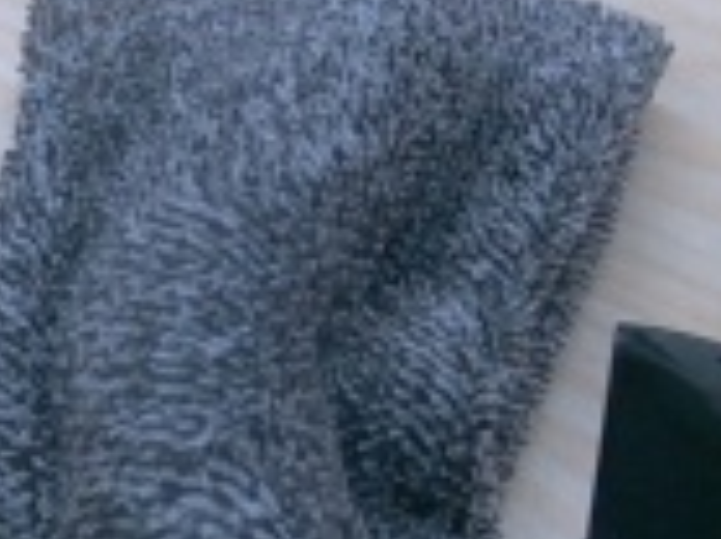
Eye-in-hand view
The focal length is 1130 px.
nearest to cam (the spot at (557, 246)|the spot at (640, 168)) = spot at (557, 246)
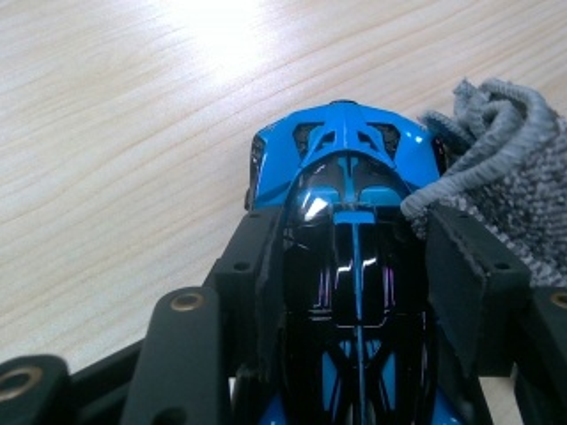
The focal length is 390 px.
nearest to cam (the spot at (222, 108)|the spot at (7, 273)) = spot at (7, 273)
